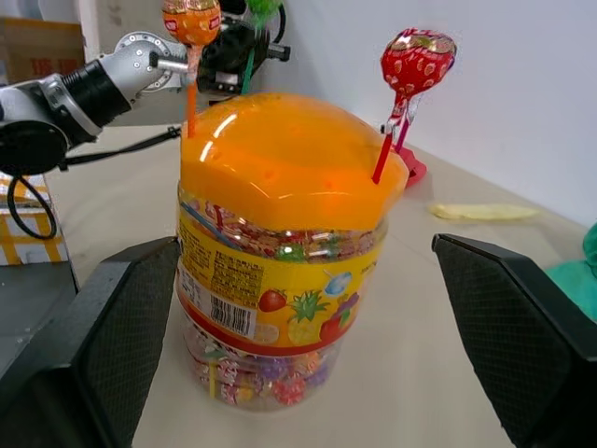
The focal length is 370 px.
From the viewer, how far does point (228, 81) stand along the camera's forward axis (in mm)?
366

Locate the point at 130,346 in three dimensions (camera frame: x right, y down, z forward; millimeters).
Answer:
(-30, 23, 68)

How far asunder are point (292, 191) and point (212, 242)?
0.051 meters

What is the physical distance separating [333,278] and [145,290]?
128 millimetres

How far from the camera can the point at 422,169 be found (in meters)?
0.706

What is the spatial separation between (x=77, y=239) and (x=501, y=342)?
0.449m

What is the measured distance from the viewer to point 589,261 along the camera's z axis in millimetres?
485

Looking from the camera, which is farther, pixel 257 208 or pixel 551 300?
pixel 257 208

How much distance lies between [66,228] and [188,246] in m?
0.313

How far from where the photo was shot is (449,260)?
0.097 metres

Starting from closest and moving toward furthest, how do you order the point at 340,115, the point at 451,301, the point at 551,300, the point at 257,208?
the point at 551,300
the point at 451,301
the point at 257,208
the point at 340,115

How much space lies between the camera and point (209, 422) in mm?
270

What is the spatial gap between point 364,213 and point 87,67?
0.287 meters

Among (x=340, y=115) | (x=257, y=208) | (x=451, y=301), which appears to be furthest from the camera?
(x=340, y=115)

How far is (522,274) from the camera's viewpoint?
0.071 m

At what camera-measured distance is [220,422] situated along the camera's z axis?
271 millimetres

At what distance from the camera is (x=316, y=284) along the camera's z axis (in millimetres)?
190

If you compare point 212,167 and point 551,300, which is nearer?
point 551,300

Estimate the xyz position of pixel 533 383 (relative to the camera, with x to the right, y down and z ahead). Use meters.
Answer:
(0.042, 0.028, 0.063)

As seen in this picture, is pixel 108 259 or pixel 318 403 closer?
pixel 108 259

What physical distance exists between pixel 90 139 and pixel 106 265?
0.320 meters

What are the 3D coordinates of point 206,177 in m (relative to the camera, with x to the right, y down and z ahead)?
(-0.041, -0.021, 0.177)

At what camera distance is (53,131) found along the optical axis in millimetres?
307
